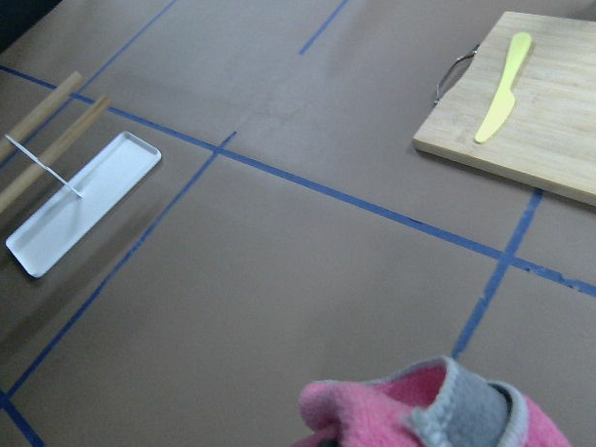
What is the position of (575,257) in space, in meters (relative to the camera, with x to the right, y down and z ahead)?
(0.248, 0.030, 0.401)

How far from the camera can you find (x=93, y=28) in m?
0.999

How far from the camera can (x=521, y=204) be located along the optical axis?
44.5 cm

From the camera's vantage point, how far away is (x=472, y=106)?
513mm

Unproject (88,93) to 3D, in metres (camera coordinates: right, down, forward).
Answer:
(-0.392, -0.243, 0.847)

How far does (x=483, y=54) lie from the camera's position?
0.553m

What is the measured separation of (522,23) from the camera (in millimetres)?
560

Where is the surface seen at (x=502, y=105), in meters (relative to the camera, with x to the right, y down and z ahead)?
(0.228, -0.131, 0.499)

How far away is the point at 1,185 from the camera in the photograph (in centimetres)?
77.0

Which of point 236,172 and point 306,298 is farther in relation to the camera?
point 236,172

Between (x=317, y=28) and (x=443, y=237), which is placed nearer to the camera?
(x=443, y=237)

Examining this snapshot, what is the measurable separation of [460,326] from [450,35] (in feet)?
1.361

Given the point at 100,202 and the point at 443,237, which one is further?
the point at 100,202

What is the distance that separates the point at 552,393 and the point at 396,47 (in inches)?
18.98

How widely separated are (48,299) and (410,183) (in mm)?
475

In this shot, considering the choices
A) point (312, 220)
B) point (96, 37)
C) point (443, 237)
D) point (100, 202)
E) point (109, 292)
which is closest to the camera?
point (443, 237)

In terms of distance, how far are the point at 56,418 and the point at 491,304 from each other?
1.508ft

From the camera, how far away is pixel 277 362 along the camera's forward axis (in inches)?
17.21

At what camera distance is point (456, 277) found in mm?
426

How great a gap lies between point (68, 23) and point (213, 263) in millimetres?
856

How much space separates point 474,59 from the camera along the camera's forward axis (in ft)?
1.817

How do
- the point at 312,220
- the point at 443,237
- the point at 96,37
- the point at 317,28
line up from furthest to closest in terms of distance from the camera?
the point at 96,37
the point at 317,28
the point at 312,220
the point at 443,237

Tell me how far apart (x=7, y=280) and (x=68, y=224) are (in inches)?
4.31
